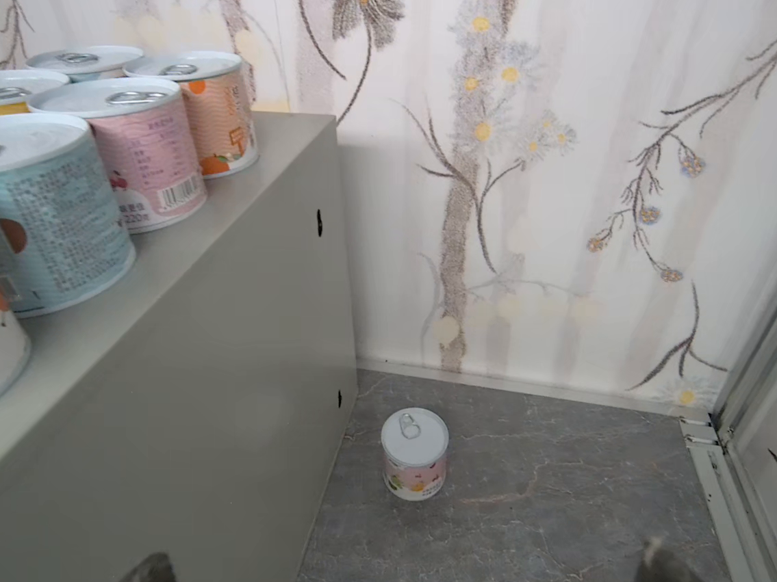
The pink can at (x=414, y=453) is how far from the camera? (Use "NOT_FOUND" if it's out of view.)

503 mm

